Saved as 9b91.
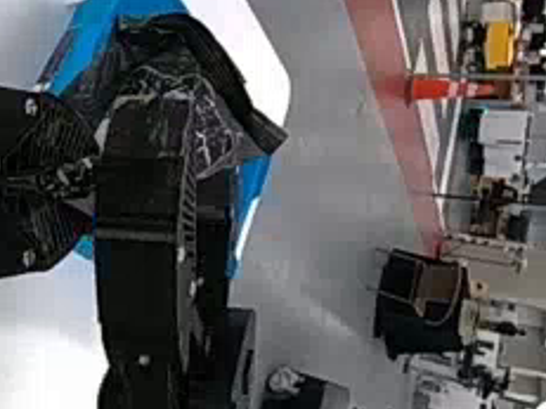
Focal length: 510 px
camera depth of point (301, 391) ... 2.74 m.
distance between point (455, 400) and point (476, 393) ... 0.20 m.
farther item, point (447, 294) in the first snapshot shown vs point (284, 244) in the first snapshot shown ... Point (447, 294) in the first snapshot shown.
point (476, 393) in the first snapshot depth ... 4.65 m.
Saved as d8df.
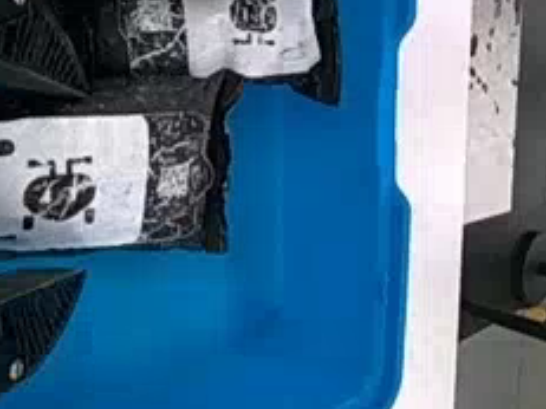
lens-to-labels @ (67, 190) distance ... 0.18 m.
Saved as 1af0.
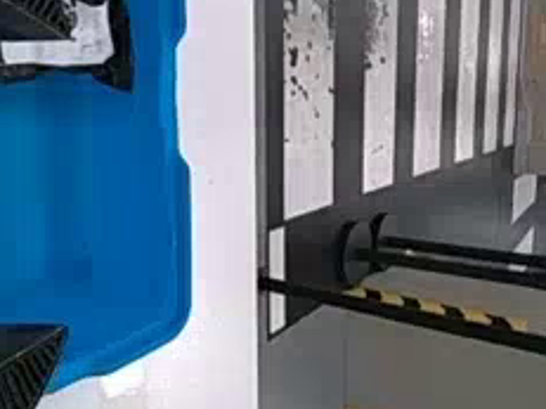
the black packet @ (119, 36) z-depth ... 0.32 m.
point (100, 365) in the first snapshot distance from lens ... 0.52 m.
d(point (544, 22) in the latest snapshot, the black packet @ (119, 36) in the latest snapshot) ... 7.16 m.
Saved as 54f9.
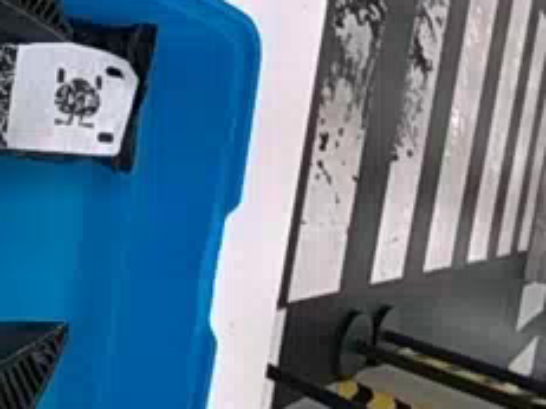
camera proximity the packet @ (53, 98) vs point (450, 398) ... The packet @ (53, 98).
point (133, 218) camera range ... 0.34 m.
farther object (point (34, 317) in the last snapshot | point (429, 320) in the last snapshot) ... Point (429, 320) in the last snapshot.
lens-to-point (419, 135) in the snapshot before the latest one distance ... 3.24 m.
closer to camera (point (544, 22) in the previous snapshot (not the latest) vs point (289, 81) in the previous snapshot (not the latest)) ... Point (289, 81) in the previous snapshot (not the latest).
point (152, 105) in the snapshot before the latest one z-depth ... 0.33 m.
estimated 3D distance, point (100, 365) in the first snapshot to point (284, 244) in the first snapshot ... 2.27 m.
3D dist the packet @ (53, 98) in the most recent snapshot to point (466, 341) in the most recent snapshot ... 4.55 m.
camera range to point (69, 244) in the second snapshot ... 0.19 m.
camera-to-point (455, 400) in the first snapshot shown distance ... 4.72 m.
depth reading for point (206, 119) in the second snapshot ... 0.21 m.
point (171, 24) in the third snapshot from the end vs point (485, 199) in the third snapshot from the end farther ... Point (485, 199) in the third snapshot from the end.
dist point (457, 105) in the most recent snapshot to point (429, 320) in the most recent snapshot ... 1.40 m.
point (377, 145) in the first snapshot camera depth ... 4.18 m.
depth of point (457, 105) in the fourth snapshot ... 3.13 m.
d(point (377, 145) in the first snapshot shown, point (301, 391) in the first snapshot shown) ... 2.17 m.
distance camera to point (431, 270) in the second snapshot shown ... 0.42 m.
